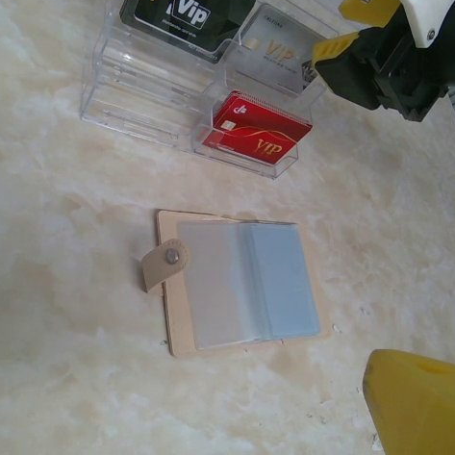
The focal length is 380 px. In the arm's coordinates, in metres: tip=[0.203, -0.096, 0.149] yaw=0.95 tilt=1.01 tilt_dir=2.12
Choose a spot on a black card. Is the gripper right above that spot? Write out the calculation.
Black card: at (205, 19)
Going straight down, the gripper lands at: (39, 386)
Error right in the picture ~ 0.062 m
Error up in the picture ~ 0.246 m
Picture right, in the arm's axes = (cos(yaw), sin(yaw)) = (cos(0.95), sin(0.95)) = (0.582, 0.813)
Picture up, in the arm's axes = (-sin(yaw), cos(yaw)) = (-0.813, 0.582)
Move = error right * picture right + error up * picture up = 0.062 * (0.582, 0.813) + 0.246 * (-0.813, 0.582) = (-0.164, 0.194) m
Goal = tip + move = (0.203, -0.096) + (-0.164, 0.194) = (0.039, 0.098) m
Distance to move = sqrt((-0.164)**2 + 0.194**2) = 0.254 m
Lined up (within 0.02 m)? 0.254 >= 0.02, so no
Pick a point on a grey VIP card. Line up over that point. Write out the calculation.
Grey VIP card: at (278, 43)
Going straight down, the gripper lands at: (39, 386)
Error right in the picture ~ 0.122 m
Error up in the picture ~ 0.247 m
Picture right, in the arm's axes = (cos(yaw), sin(yaw)) = (cos(0.95), sin(0.95)) = (0.582, 0.813)
Picture up, in the arm's axes = (-sin(yaw), cos(yaw)) = (-0.813, 0.582)
Move = error right * picture right + error up * picture up = 0.122 * (0.582, 0.813) + 0.247 * (-0.813, 0.582) = (-0.130, 0.243) m
Goal = tip + move = (0.203, -0.096) + (-0.130, 0.243) = (0.073, 0.147) m
Distance to move = sqrt((-0.130)**2 + 0.243**2) = 0.276 m
Already lined up (within 0.02 m)? 0.276 >= 0.02, so no
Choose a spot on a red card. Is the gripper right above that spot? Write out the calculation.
Red card: at (256, 130)
Going straight down, the gripper lands at: (39, 386)
Error right in the picture ~ 0.139 m
Error up in the picture ~ 0.204 m
Picture right, in the arm's axes = (cos(yaw), sin(yaw)) = (cos(0.95), sin(0.95)) = (0.582, 0.813)
Picture up, in the arm's axes = (-sin(yaw), cos(yaw)) = (-0.813, 0.582)
Move = error right * picture right + error up * picture up = 0.139 * (0.582, 0.813) + 0.204 * (-0.813, 0.582) = (-0.085, 0.232) m
Goal = tip + move = (0.203, -0.096) + (-0.085, 0.232) = (0.118, 0.136) m
Distance to move = sqrt((-0.085)**2 + 0.232**2) = 0.247 m
Lined up (within 0.02 m)? 0.247 >= 0.02, so no
